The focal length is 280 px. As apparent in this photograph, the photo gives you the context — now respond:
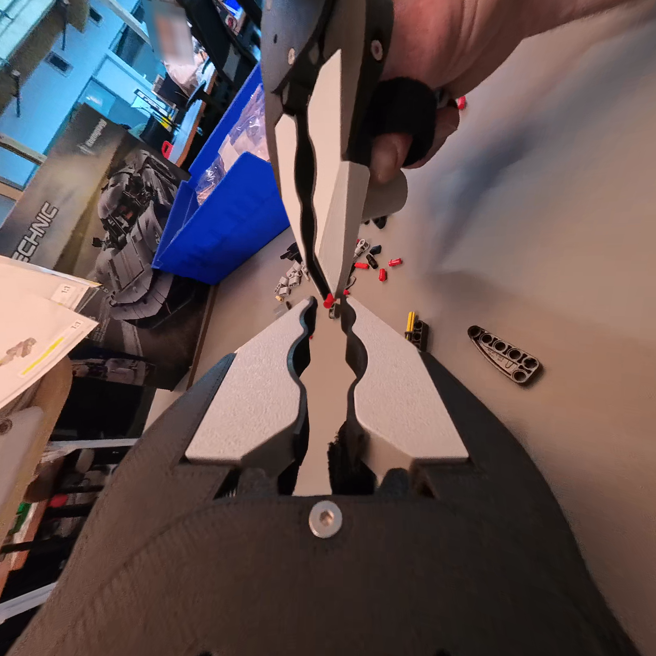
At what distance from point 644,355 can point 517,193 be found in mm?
116

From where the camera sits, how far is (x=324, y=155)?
12.5 cm

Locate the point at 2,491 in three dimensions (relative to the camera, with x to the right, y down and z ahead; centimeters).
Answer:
(-26.9, 13.5, 22.8)

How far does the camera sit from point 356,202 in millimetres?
127

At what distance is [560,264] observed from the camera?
0.487 ft

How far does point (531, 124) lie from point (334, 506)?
0.840ft

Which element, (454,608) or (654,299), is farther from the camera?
(654,299)

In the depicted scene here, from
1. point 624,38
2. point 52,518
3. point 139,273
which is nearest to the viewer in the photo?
point 624,38

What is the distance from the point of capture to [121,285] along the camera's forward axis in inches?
16.33

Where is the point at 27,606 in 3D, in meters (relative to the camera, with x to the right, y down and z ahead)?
(-0.283, 0.263, 0.259)

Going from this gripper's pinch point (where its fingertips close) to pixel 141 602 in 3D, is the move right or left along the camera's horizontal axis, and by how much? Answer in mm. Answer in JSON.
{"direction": "left", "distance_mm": 27}

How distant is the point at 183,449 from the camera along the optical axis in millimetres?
65

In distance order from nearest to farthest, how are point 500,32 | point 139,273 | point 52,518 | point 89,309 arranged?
point 500,32 < point 89,309 < point 139,273 < point 52,518

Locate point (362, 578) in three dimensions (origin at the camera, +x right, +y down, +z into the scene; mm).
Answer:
(5, 39, 42)

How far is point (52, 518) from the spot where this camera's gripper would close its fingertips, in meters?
2.026

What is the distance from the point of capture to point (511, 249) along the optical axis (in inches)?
6.61

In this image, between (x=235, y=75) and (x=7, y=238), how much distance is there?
7.090 feet

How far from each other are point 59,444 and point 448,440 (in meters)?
0.371

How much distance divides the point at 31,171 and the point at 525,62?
7.090m

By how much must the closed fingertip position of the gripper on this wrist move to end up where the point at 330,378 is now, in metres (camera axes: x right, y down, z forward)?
(0.002, 0.059, 0.085)

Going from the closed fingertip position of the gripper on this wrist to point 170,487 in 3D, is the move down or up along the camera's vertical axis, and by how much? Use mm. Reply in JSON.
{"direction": "down", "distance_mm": 49}

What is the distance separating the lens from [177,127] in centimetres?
318.9

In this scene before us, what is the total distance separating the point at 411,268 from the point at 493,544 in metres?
0.193

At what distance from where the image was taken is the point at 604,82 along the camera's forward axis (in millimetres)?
162

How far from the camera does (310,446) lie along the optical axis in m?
0.227

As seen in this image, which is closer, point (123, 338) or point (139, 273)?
point (123, 338)

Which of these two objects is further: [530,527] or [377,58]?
[377,58]
